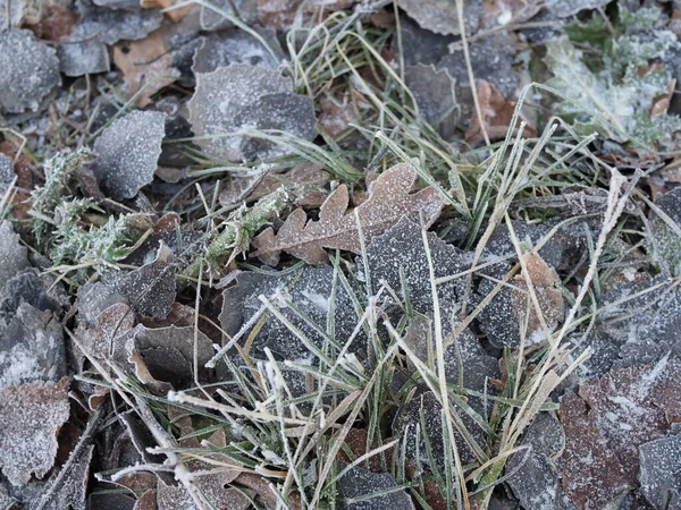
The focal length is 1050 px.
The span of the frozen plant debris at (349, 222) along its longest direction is 9 centimeters.
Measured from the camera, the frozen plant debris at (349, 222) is 50 centimeters away.
